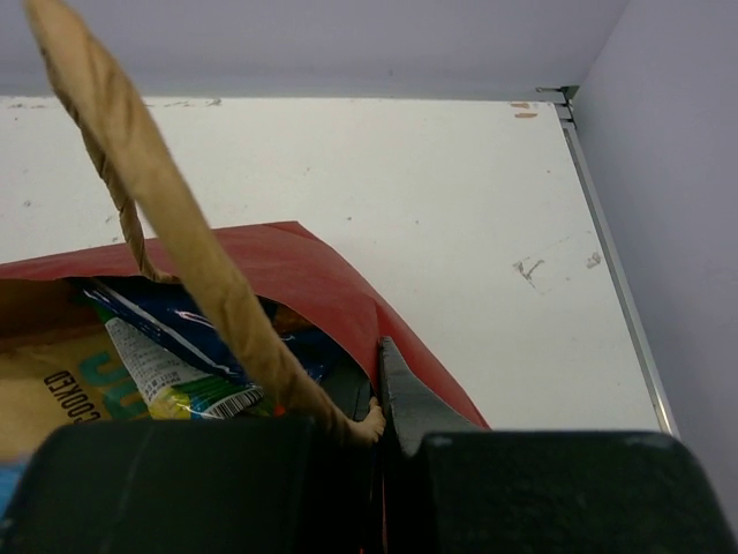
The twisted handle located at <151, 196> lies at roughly 58 mm from the camera.
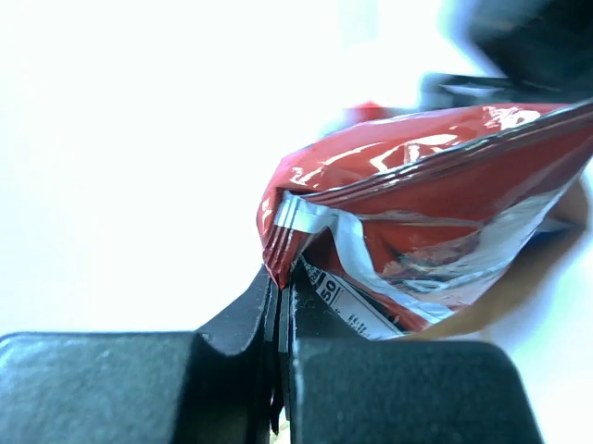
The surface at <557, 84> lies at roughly 186 mm from the camera.
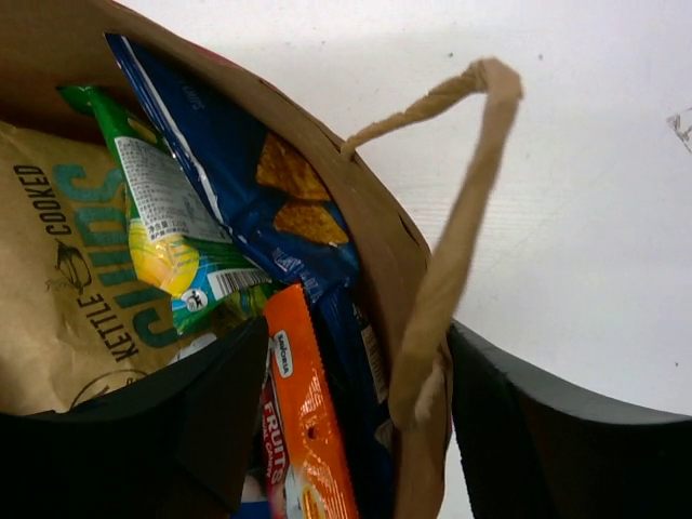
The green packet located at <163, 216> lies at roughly 195 mm from the camera.
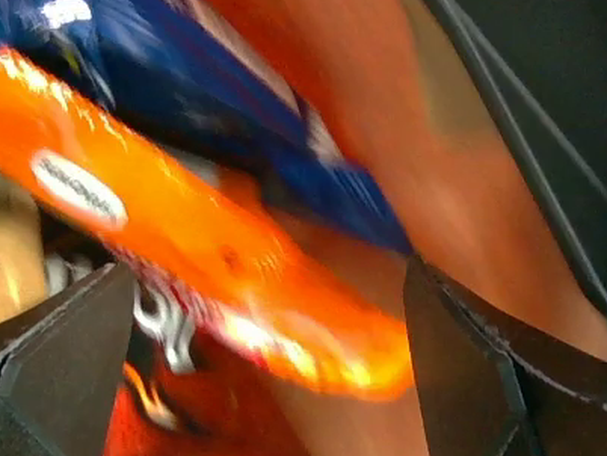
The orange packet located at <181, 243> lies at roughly 153 mm from the camera.
